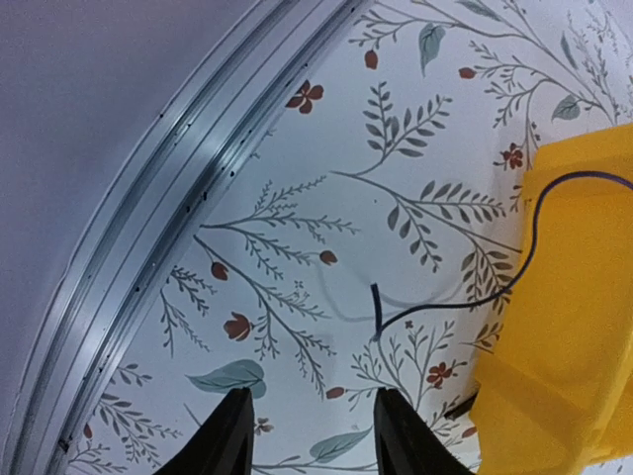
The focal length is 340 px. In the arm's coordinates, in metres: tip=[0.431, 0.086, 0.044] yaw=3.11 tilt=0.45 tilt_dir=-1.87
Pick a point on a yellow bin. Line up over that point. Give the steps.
Yellow bin: at (552, 413)
Going straight down, the gripper lands at: (301, 353)
Gap right in the image ≈ 0.084 m
Gap up in the image ≈ -0.014 m
Image right, in the arm's axes = (cos(yaw), sin(yaw)) = (cos(3.11), sin(3.11)) = (-1.000, 0.032)
Image up, in the arm's axes = (-sin(yaw), cos(yaw)) = (-0.032, -1.000)
Move = gap right × image right + gap up × image up = 0.084 × (-1.000, 0.032) + (-0.014) × (-0.032, -1.000) = (-0.084, 0.017) m
Goal = tip + move = (0.431, 0.086) + (-0.084, 0.017) = (0.347, 0.103) m
Distance to move = √((-0.084)² + 0.017²) = 0.086 m
Lined up already (within 0.02 m)? 0.086 ≥ 0.02, so no
